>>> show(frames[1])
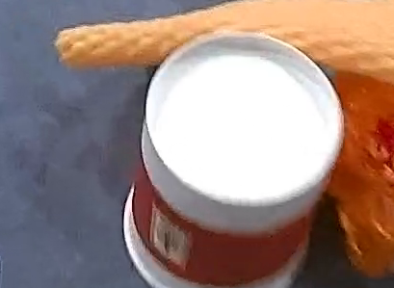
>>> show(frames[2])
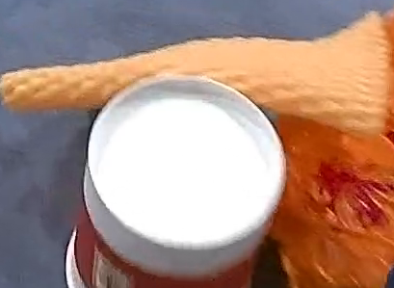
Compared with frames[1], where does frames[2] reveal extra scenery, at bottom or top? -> Top.
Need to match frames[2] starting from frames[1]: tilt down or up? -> Up.
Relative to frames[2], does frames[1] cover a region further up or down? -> Down.
